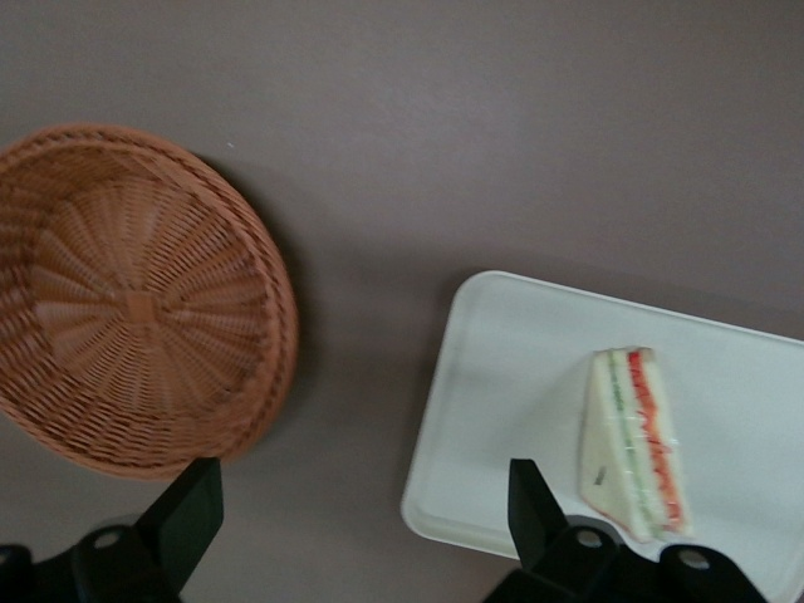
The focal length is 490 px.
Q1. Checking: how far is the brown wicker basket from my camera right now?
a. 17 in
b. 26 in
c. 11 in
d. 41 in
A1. a

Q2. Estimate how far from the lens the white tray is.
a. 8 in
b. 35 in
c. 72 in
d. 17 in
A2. d

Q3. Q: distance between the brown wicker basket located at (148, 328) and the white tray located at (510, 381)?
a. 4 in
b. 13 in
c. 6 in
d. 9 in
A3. b

